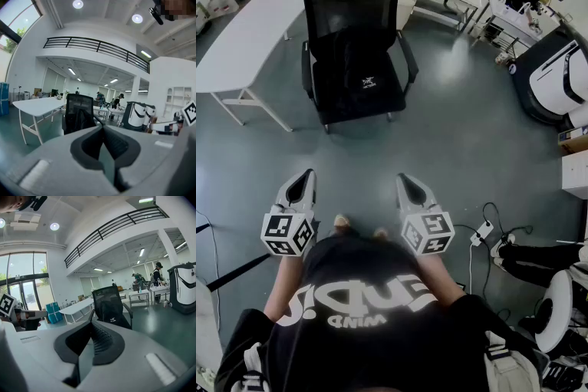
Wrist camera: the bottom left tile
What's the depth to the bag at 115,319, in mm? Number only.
656
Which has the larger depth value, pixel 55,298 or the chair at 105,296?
pixel 55,298
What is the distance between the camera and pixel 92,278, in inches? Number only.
236.8
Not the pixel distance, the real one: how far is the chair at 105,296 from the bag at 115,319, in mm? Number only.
476
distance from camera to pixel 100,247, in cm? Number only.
193.8
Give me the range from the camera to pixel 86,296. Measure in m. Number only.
4.945
